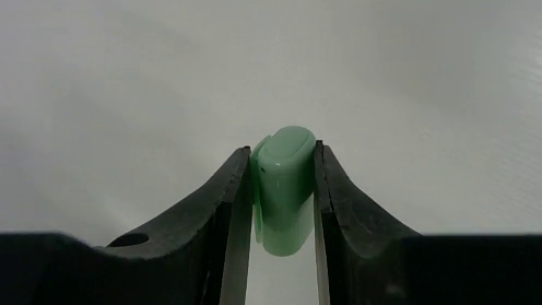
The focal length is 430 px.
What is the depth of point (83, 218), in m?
0.417
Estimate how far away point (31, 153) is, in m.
0.462
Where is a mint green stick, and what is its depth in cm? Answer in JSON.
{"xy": [281, 160], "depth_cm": 13.1}
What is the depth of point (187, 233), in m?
0.077
